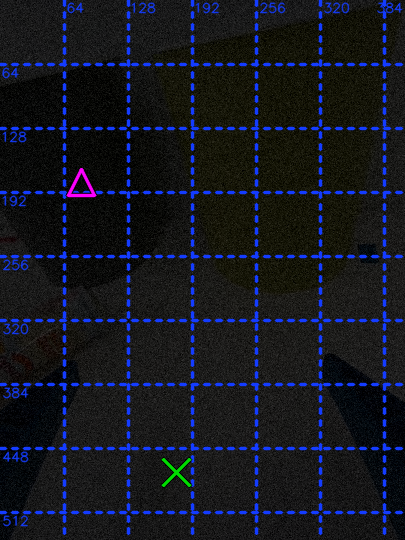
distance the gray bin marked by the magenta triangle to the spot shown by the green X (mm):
272
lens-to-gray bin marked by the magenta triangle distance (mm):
334
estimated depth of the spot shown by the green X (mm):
220
